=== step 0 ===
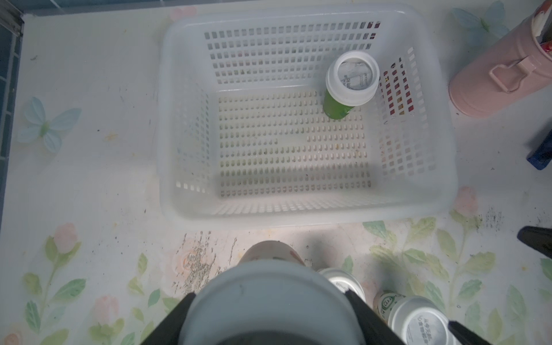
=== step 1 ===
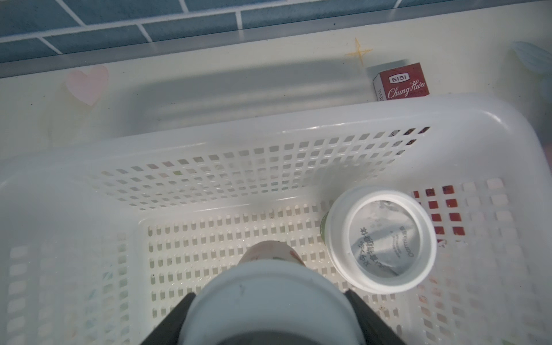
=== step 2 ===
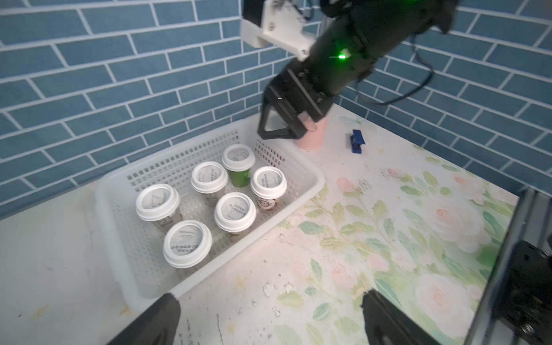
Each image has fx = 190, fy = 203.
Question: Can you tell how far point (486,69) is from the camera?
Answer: 48.1 centimeters

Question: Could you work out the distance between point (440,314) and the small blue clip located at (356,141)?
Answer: 40.9 centimeters

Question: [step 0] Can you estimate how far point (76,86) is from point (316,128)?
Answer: 44.9 centimeters

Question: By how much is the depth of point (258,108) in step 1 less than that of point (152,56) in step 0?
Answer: 13.3 centimeters

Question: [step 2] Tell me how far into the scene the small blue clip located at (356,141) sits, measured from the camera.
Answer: 57.4 centimeters

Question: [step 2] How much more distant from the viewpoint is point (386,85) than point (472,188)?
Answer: 17.0 centimeters

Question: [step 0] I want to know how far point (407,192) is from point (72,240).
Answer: 51.4 centimeters

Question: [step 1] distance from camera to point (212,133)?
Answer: 12.4 centimeters

